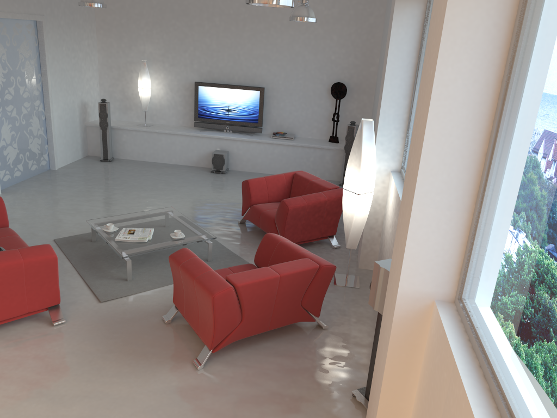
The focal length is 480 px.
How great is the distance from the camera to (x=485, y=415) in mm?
1804

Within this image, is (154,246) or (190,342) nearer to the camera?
(190,342)

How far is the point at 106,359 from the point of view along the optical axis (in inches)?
150

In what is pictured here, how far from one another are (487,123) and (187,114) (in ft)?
26.6

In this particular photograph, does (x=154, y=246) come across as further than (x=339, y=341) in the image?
Yes

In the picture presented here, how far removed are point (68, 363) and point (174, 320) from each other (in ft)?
3.14

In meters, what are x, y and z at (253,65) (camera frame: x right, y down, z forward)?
(-0.48, -2.76, 9.25)

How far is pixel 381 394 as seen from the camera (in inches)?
112

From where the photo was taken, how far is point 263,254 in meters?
4.61

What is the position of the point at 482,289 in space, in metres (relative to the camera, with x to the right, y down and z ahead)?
(0.95, 0.37, 2.25)

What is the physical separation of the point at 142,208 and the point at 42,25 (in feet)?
11.6

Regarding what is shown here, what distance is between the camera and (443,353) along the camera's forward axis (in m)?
2.32

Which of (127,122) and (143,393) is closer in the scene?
(143,393)

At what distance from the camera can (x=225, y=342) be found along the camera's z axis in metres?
3.80

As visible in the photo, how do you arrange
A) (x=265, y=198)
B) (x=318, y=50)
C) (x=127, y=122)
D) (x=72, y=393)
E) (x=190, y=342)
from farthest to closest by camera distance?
1. (x=127, y=122)
2. (x=318, y=50)
3. (x=265, y=198)
4. (x=190, y=342)
5. (x=72, y=393)

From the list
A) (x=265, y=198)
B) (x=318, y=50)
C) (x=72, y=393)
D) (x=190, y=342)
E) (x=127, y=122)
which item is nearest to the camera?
(x=72, y=393)

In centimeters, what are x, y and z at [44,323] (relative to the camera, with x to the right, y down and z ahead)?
(-204, 99, 420)

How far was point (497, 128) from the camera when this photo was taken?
7.32 feet

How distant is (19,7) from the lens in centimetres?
719

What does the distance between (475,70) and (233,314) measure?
2421 millimetres

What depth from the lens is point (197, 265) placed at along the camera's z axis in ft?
12.8

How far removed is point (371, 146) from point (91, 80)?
6.83 metres

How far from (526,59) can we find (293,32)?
748 cm
